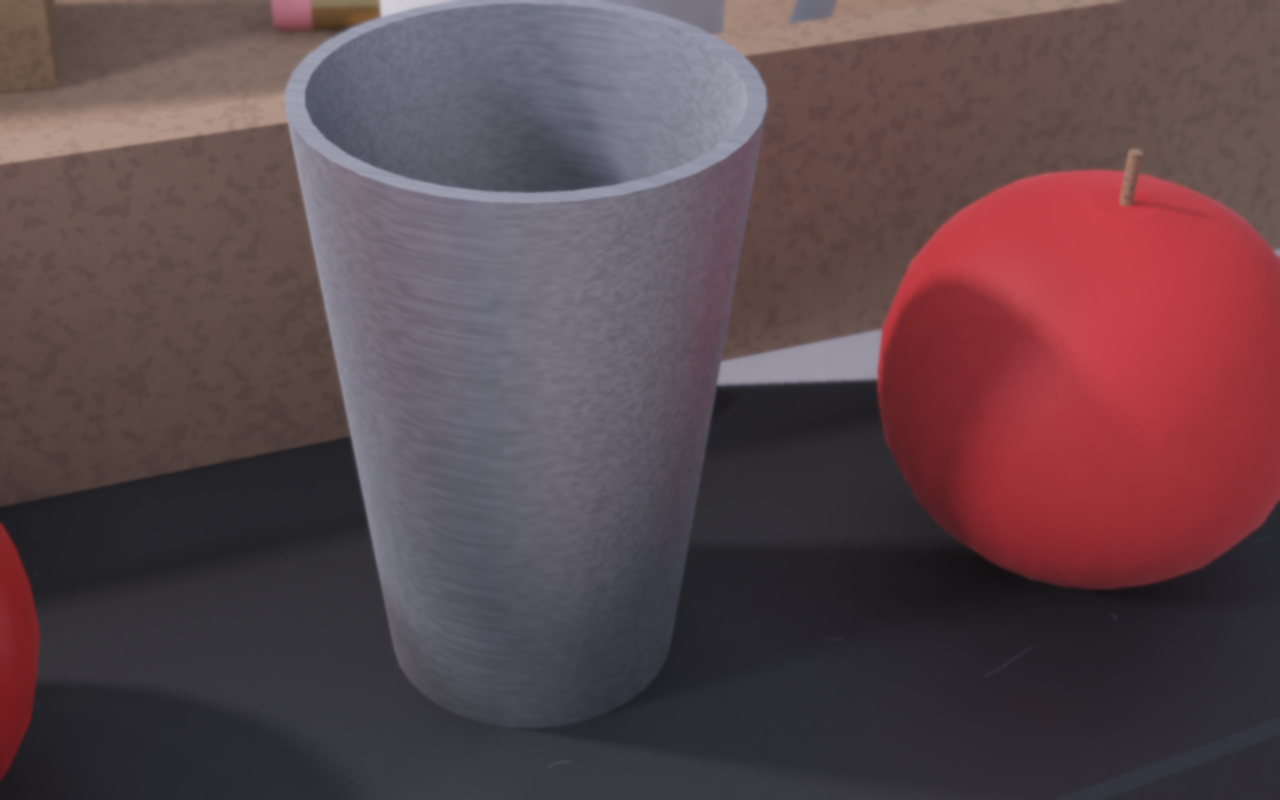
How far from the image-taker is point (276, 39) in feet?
1.870

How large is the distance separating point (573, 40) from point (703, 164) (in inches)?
2.40

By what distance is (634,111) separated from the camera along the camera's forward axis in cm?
32.7

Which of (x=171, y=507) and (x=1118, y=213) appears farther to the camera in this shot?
(x=171, y=507)

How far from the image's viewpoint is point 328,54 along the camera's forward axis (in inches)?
11.96

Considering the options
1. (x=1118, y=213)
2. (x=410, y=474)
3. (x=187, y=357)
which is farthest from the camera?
(x=187, y=357)

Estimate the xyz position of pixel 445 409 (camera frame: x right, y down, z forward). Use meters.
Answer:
(-0.030, 0.001, 0.291)

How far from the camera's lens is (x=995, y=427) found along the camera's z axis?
33.3 centimetres

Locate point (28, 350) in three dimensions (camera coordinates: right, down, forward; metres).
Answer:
(-0.118, -0.010, 0.367)

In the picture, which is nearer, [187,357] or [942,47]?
[187,357]

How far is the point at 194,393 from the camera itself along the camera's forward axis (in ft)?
1.268

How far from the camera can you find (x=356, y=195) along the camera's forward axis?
0.897 ft

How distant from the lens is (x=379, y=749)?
1.084 feet

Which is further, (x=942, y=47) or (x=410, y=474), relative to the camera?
(x=942, y=47)

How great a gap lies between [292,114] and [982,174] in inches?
7.78

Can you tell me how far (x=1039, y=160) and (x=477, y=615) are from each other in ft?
0.629

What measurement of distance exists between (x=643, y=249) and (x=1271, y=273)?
12.9cm

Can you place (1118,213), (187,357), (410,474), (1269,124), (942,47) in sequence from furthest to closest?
1. (1269,124)
2. (942,47)
3. (187,357)
4. (1118,213)
5. (410,474)

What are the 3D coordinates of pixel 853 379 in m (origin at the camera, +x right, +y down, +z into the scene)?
(0.048, -0.005, 0.430)

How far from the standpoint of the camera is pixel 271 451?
40.1cm

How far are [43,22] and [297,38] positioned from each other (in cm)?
7.7

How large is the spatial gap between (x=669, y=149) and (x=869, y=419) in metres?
0.113

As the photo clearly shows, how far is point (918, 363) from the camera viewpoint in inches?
13.61
